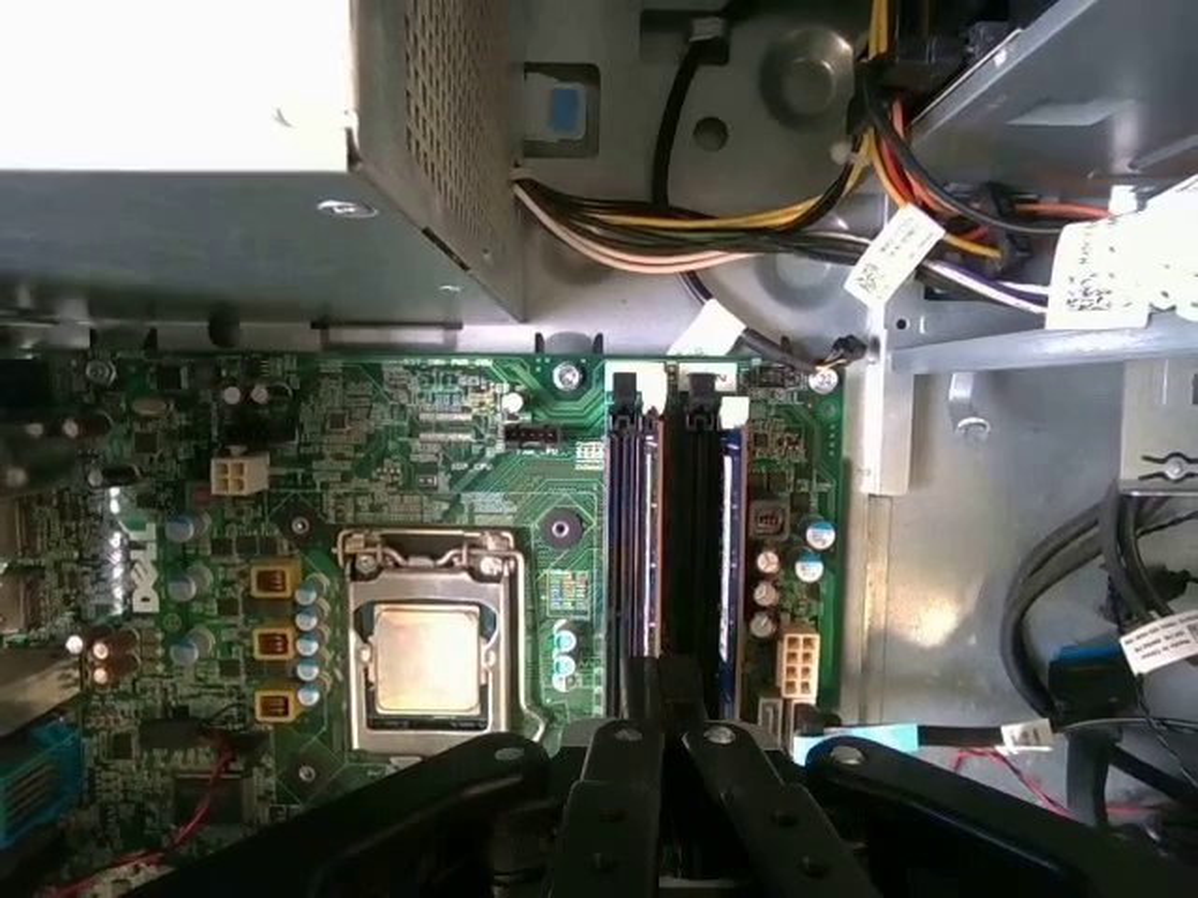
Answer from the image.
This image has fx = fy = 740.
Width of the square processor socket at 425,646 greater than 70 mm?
nope

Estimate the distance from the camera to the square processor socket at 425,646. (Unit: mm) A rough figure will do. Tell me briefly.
Depth: 211 mm.

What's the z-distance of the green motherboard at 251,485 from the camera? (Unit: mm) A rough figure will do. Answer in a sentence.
It's roughly 204 mm from the lens.

